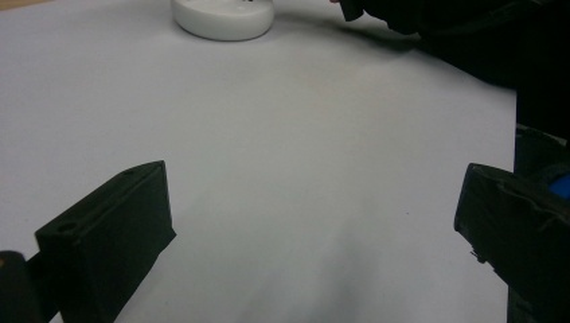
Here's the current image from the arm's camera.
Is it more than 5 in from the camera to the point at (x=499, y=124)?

yes

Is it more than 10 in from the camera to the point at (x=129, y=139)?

no

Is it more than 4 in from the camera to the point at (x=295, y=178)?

yes

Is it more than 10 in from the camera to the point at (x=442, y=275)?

no

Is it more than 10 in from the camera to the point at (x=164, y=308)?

no

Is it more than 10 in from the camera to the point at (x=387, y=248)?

no

